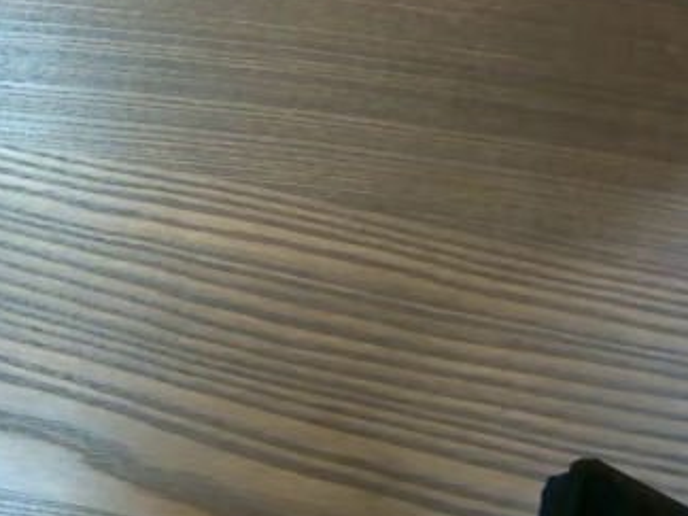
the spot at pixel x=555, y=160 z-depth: 0.304 m
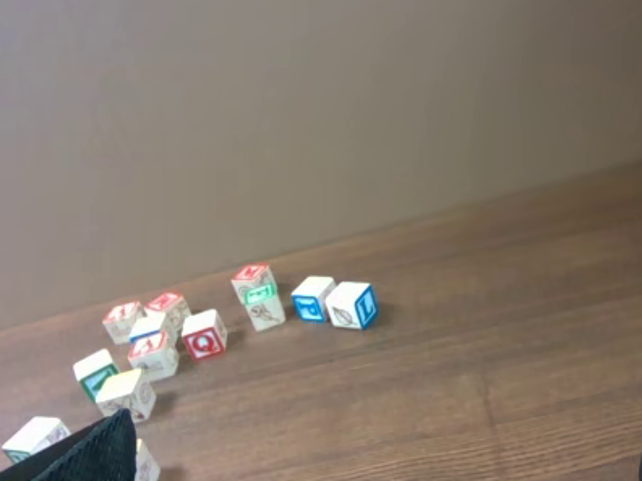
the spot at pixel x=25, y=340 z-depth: 0.652 m
